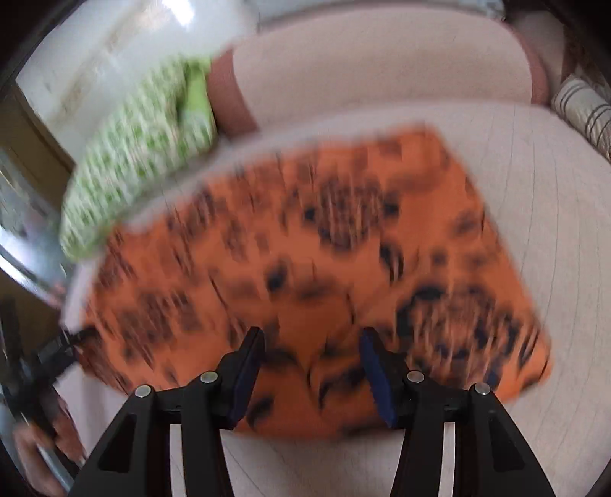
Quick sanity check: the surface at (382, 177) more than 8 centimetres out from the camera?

yes

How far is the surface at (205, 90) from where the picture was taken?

36.7 centimetres

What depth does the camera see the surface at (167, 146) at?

30.1 centimetres

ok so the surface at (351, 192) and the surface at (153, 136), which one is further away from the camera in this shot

the surface at (153, 136)

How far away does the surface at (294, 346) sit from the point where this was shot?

13.3 centimetres

